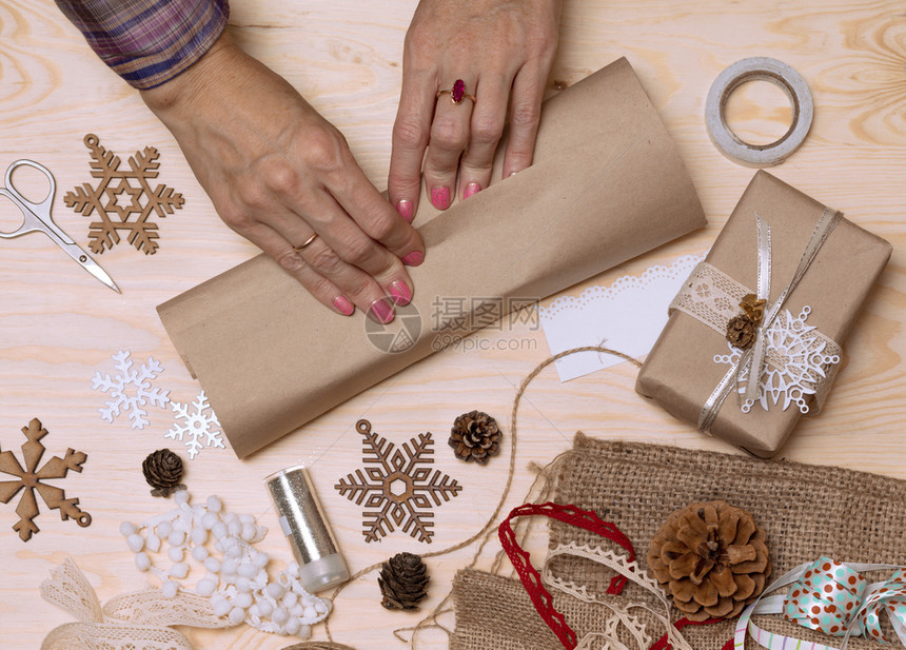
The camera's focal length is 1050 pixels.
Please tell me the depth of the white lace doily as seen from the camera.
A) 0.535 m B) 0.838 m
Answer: A)
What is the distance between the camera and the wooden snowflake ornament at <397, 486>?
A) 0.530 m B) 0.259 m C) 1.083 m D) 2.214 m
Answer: A)
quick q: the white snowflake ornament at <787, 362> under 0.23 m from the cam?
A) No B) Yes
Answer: A)
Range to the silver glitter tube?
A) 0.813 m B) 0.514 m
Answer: B)
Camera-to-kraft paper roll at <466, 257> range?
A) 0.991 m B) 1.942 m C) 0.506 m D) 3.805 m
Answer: C)
